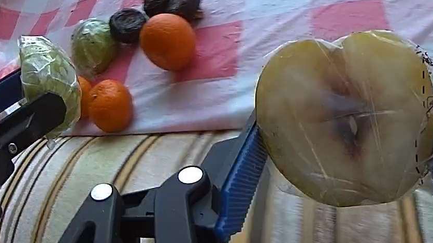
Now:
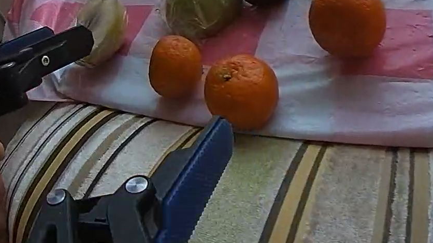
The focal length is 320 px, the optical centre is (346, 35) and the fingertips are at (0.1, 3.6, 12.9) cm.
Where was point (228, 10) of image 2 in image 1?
[108, 51]
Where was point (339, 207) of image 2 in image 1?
[150, 170]
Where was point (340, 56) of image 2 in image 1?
[172, 70]
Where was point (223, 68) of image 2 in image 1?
[94, 90]
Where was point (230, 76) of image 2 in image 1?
[96, 95]
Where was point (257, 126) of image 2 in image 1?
[120, 129]
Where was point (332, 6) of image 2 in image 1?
[147, 36]
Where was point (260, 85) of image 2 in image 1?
[115, 99]
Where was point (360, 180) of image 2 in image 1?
[168, 153]
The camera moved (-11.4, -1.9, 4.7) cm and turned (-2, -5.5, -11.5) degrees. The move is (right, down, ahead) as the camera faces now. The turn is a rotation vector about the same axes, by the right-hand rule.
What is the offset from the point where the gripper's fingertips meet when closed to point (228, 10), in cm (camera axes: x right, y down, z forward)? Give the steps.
Same point in image 1: (108, 51)
Lens distortion: too large to triangulate
Estimated depth ≈ 21.1 cm
Right of the camera ≈ -8.3 cm
Down from the camera ≈ -1.8 cm
From the fingertips = (right, down, depth) − fingertips = (-8.3, -1.8, 21.1) − (0.1, 3.6, 12.9) = (-8.4, -5.4, 8.2) cm
Would closing now pinch that exact spot? no
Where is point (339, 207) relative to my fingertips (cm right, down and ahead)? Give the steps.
Same point in image 1: (150, 170)
Lens distortion: too large to triangulate
Estimated depth ≈ 12.3 cm
Right of the camera ≈ -0.3 cm
Down from the camera ≈ 7.4 cm
From the fingertips = (right, down, depth) − fingertips = (-0.3, 7.4, 12.3) − (0.1, 3.6, 12.9) = (-0.4, 3.8, -0.6) cm
Would closing now pinch that exact spot? no
